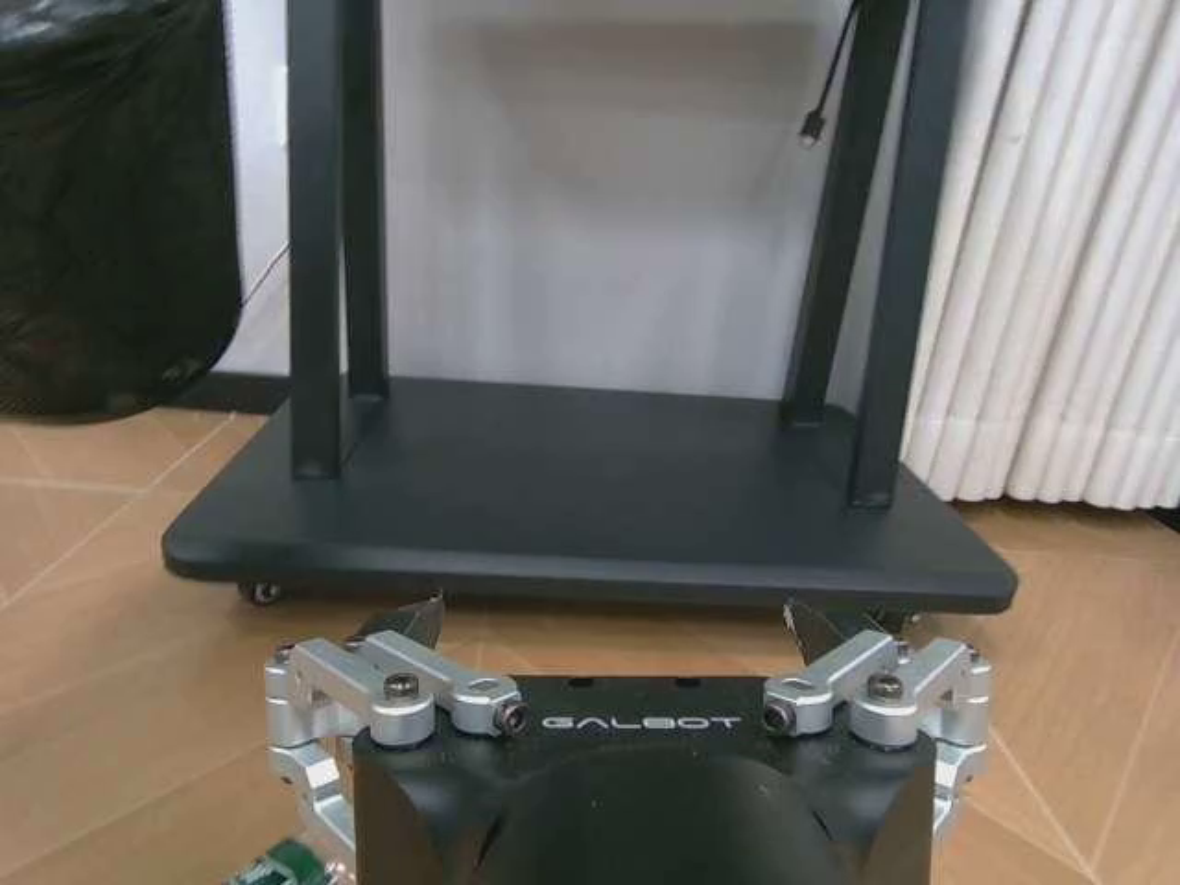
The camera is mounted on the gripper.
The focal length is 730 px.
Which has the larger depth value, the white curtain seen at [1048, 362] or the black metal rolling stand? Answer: The white curtain, by depth.
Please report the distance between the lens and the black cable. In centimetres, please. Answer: Approximately 72.7 centimeters.
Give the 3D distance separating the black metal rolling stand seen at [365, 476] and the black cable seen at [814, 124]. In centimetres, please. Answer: The distance is about 56.5 centimeters.
